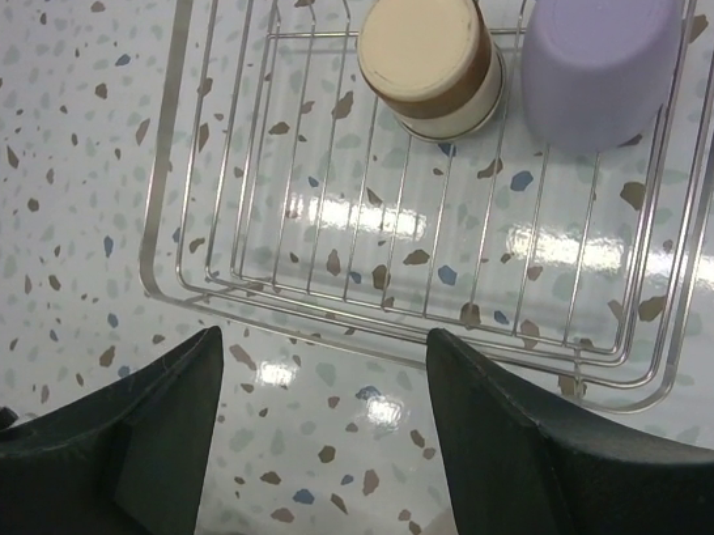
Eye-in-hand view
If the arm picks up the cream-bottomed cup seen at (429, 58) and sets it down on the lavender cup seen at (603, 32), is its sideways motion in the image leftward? No
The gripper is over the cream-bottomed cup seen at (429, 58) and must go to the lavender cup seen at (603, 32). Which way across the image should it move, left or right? Right
